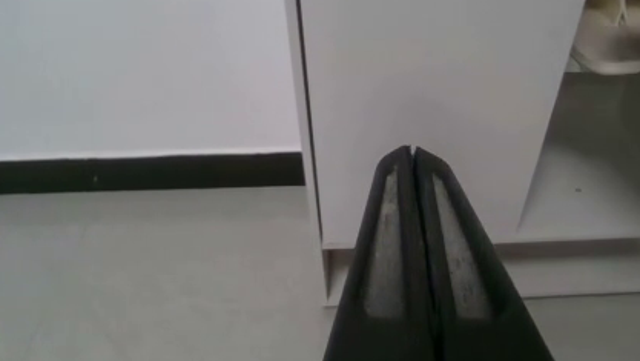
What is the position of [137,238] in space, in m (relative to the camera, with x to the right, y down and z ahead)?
(-0.291, 0.094, 0.845)

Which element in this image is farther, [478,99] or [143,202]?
[143,202]

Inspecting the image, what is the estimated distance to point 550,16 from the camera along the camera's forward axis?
0.415m

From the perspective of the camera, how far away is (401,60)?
0.445 metres

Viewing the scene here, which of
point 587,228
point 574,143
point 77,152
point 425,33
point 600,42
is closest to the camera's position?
point 425,33

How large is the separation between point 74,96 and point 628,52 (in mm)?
754

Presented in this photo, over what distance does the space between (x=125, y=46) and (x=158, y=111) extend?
11.0cm

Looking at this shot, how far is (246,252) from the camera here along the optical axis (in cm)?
81.0

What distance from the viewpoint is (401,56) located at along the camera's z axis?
1.447 feet

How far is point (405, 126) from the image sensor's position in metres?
0.494

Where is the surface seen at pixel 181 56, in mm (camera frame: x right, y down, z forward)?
(-197, -179, 754)

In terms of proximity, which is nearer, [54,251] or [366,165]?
[366,165]

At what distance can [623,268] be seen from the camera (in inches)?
28.04

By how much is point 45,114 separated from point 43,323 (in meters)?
0.316

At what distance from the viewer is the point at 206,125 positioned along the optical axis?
2.739 ft

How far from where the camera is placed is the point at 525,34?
16.79 inches

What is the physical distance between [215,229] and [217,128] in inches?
6.48

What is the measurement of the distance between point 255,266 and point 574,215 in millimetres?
467

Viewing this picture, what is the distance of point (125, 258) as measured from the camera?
2.681 feet

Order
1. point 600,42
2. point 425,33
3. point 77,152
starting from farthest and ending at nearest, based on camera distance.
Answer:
1. point 77,152
2. point 600,42
3. point 425,33

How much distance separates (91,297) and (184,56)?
14.87 inches

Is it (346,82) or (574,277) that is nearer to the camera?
(346,82)

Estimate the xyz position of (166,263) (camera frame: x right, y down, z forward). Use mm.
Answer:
(-234, 128, 806)
